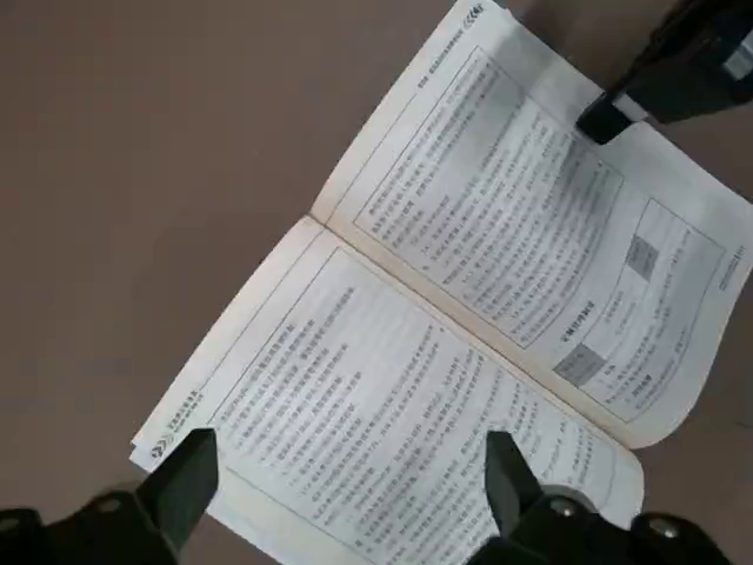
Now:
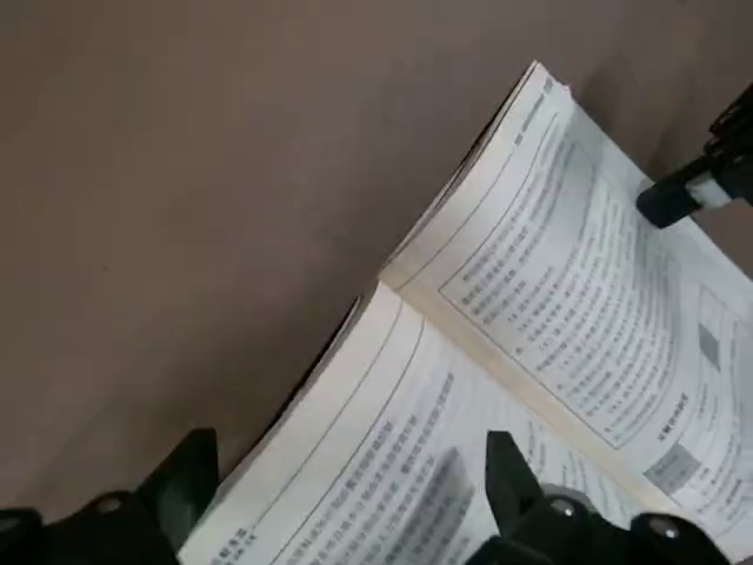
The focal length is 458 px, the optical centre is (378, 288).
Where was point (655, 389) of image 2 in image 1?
[557, 297]
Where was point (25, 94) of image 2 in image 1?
[44, 104]
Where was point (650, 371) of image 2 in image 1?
[552, 282]
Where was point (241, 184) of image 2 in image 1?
[199, 150]
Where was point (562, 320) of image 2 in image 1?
[460, 241]
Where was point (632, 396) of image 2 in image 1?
[533, 303]
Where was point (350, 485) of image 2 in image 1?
[262, 366]
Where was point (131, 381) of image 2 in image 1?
[137, 299]
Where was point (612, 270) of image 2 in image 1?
[520, 192]
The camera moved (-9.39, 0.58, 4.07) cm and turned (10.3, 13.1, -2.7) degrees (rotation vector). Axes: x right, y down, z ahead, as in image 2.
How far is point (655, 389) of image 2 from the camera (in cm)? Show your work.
In image 1: (557, 297)
Lens distortion: small
Without the rotation = (557, 297) rotated by (-10.3, -13.1, 2.7) degrees = (444, 384)
Parallax in x = 444 - 655 = -211 px
Pixels from centre = 444 - 378 = 66 px
Depth = (focal length · move right - pixels from centre · move ahead) / parallax = (458 · (-9.39) - 66 · 4.07) / (-211) = (-4300.62 - 268.62) / (-211) = -4569.24 / (-211) = 21.7 cm
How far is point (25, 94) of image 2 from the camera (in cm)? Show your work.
In image 1: (44, 104)
Lens distortion: small
Without the rotation = (44, 104) rotated by (-10.3, -13.1, 2.7) degrees = (-111, 145)
Parallax in x = -111 - 25 = -136 px
Pixels from centre = -111 - 378 = -489 px
Depth = (focal length · move right - pixels from centre · move ahead) / parallax = (458 · (-9.39) - (-489) · 4.07) / (-136) = (-4300.62 - (-1990.23)) / (-136) = -2310.39 / (-136) = 17.0 cm
